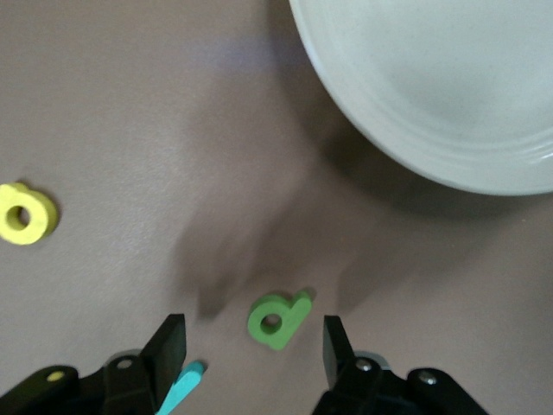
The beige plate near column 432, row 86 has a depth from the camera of 5.9 in.
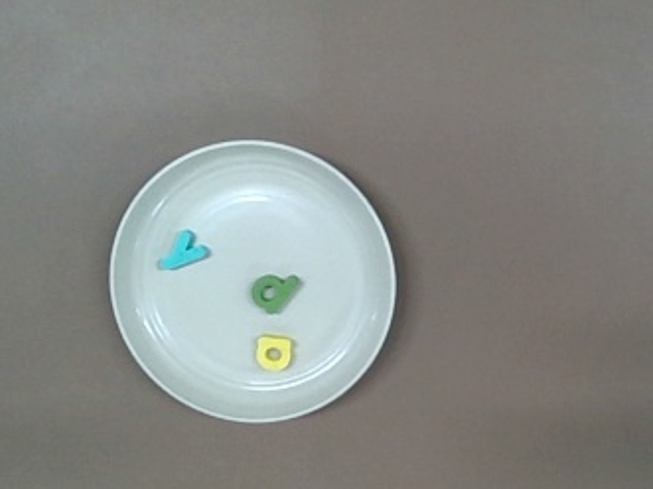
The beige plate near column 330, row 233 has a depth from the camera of 21.3 in.
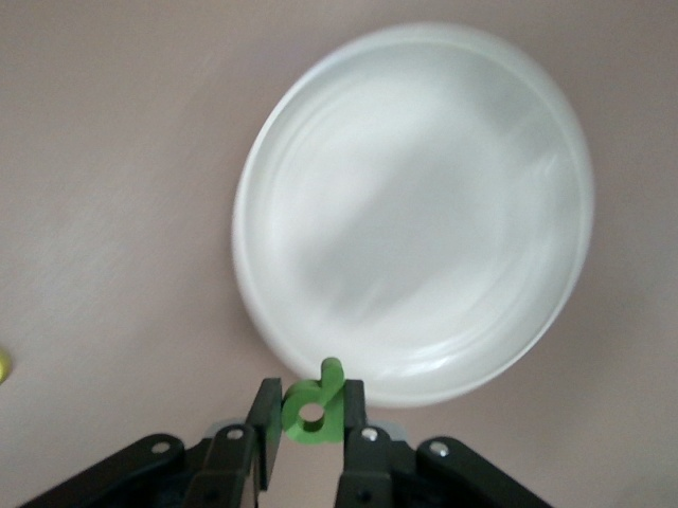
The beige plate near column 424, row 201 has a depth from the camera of 9.3 in.
